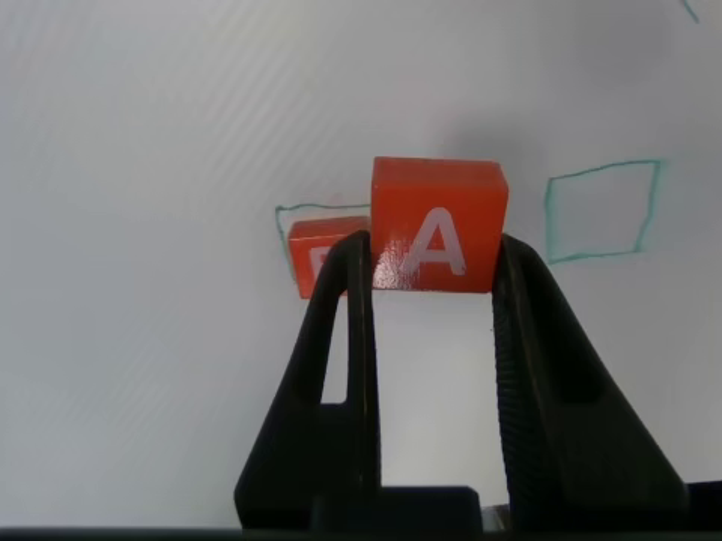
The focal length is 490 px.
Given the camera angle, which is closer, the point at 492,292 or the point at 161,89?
the point at 492,292

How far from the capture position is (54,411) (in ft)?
0.87

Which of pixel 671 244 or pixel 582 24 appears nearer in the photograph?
pixel 582 24

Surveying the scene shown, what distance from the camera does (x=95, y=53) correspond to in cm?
17.2

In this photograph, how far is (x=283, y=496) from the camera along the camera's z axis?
6.9cm

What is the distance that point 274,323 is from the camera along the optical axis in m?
0.23

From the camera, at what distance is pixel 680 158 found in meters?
0.18

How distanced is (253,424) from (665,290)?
214 mm

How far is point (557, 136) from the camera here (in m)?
0.18

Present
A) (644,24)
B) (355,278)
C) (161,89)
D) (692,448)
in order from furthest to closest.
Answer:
(692,448) → (161,89) → (644,24) → (355,278)

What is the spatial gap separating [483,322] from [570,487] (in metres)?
0.16

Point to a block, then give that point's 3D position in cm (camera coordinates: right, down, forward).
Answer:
(438, 226), at (1.8, -1.0, 11.1)

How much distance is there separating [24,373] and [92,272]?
0.08 metres

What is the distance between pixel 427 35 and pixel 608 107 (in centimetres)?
7.1

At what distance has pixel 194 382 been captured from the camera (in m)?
0.25

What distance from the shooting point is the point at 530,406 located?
0.263 feet

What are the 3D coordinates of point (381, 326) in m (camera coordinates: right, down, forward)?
(0.010, 0.026, 0.226)

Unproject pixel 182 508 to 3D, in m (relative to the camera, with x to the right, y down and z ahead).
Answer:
(-0.109, 0.147, 0.304)
